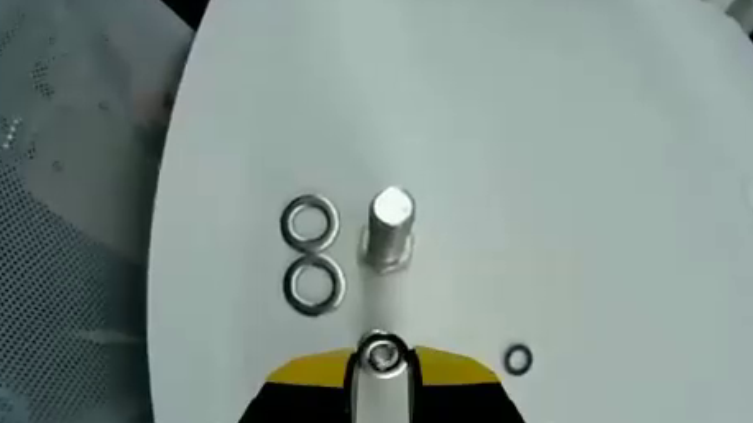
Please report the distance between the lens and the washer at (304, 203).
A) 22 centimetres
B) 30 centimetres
A
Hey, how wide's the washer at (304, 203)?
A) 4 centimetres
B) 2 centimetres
A
